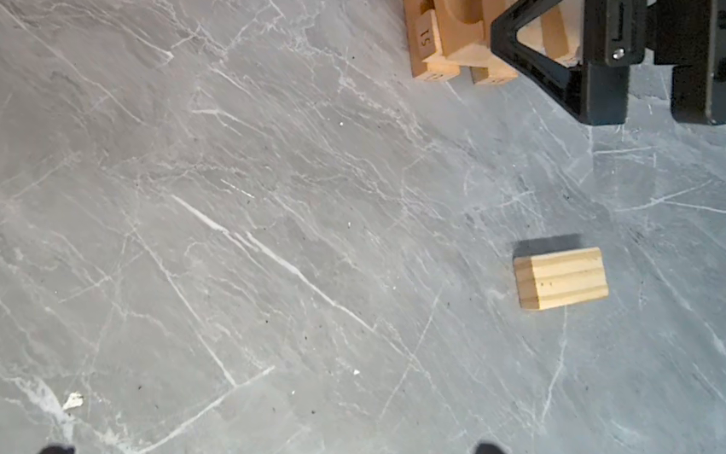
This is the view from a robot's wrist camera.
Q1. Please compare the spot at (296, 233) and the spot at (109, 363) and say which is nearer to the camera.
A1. the spot at (109, 363)

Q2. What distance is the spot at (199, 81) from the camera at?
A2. 275mm

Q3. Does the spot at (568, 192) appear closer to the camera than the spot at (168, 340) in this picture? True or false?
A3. false

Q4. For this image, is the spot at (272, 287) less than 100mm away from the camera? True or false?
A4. false

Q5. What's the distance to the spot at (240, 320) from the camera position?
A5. 276mm

